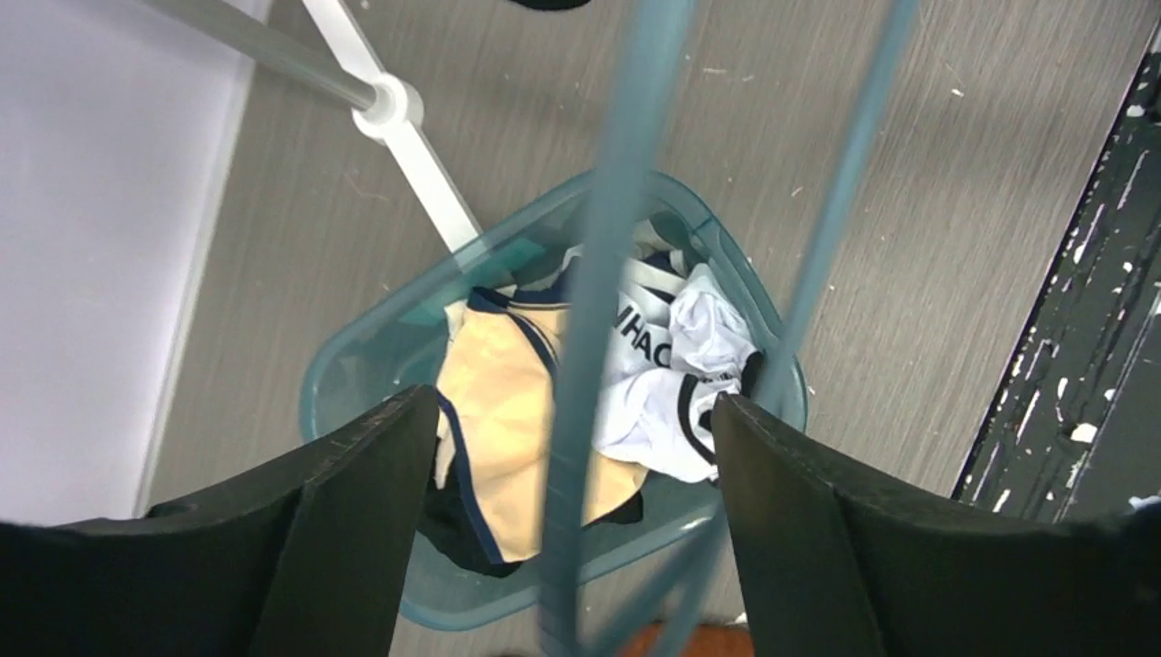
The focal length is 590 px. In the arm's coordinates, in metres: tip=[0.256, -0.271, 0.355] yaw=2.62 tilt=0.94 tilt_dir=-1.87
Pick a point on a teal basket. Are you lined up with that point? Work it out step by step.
Teal basket: at (381, 356)
Where the gripper would land, going straight down: (685, 371)
Error right in the picture ≈ -0.261 m
Error up in the picture ≈ 0.010 m
Picture right, in the arm's axes = (cos(yaw), sin(yaw)) = (cos(2.62), sin(2.62)) = (-0.867, 0.498)
Picture up, in the arm's axes = (-sin(yaw), cos(yaw)) = (-0.498, -0.867)
Move = error right × picture right + error up × picture up = -0.261 × (-0.867, 0.498) + 0.010 × (-0.498, -0.867) = (0.221, -0.139) m
Target = tip + move = (0.256, -0.271) + (0.221, -0.139) = (0.477, -0.410) m
Distance to move = √(0.221² + (-0.139)²) = 0.261 m
Lined up (within 0.02 m)? 0.261 ≥ 0.02, so no
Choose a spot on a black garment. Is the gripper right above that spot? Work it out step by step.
Black garment: at (445, 526)
Where the gripper would land, going straight down: (685, 371)
Error right in the picture ≈ -0.180 m
Error up in the picture ≈ -0.118 m
Picture right, in the arm's axes = (cos(yaw), sin(yaw)) = (cos(2.62), sin(2.62)) = (-0.867, 0.498)
Picture up, in the arm's axes = (-sin(yaw), cos(yaw)) = (-0.498, -0.867)
Move = error right × picture right + error up × picture up = -0.180 × (-0.867, 0.498) + (-0.118) × (-0.498, -0.867) = (0.215, 0.013) m
Target = tip + move = (0.256, -0.271) + (0.215, 0.013) = (0.471, -0.258) m
Distance to move = √(0.215² + 0.013²) = 0.215 m
Lined up (within 0.02 m)? 0.215 ≥ 0.02, so no
